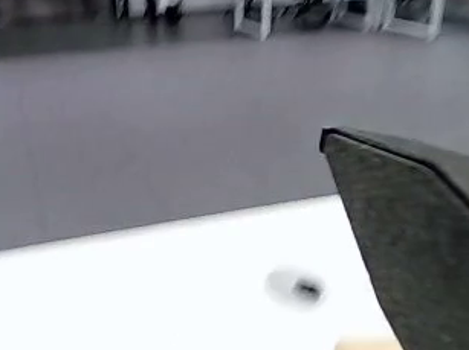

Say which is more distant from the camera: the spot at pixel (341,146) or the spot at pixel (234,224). spot at pixel (234,224)
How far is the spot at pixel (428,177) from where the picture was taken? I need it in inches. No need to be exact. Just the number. 3
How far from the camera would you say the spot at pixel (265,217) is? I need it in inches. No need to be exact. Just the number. 25
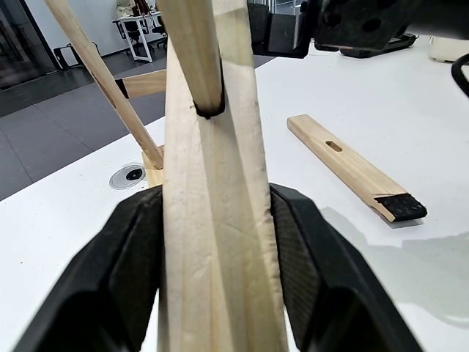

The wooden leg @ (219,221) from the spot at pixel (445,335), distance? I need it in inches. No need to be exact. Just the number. 8
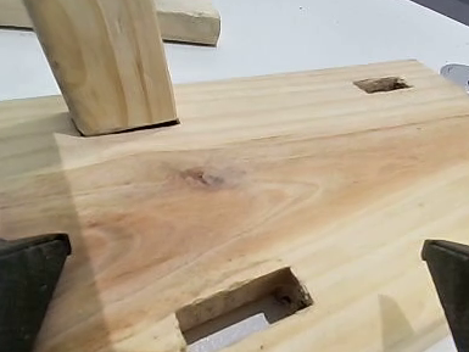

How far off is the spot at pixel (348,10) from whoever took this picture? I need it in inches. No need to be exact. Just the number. 15
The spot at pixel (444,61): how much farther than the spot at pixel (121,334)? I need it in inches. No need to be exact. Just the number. 9
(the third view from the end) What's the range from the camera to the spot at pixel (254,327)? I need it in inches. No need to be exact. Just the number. 19
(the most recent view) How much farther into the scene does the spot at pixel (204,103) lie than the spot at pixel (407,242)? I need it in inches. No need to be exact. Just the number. 2
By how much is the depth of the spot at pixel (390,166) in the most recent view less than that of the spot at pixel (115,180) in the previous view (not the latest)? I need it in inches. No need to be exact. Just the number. 9
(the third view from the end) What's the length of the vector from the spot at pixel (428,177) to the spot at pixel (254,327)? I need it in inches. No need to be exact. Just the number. 17
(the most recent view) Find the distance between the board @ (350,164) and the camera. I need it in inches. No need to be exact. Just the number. 6
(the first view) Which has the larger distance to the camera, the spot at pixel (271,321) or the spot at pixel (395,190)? spot at pixel (271,321)
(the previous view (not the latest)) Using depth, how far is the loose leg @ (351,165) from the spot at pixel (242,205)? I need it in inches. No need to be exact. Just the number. 11
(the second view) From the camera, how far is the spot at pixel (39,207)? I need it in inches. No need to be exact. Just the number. 14
